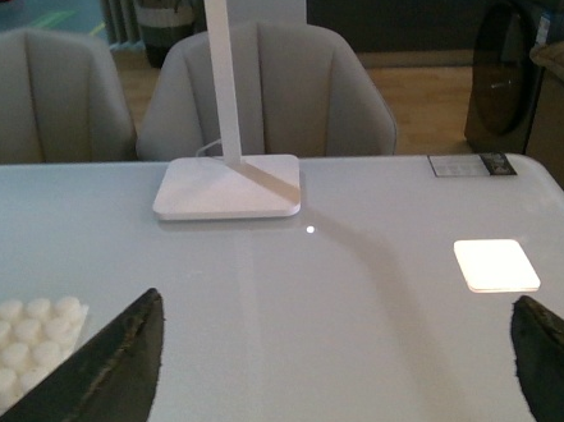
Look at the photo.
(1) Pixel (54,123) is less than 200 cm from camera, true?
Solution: Yes.
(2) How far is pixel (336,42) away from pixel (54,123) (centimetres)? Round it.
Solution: 61 cm.
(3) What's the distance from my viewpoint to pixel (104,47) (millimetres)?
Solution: 1051 mm.
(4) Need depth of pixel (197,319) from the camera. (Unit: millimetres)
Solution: 593 mm.
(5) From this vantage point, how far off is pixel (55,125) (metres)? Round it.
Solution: 1.07 m.
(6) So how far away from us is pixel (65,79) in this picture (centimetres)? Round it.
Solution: 104 cm.
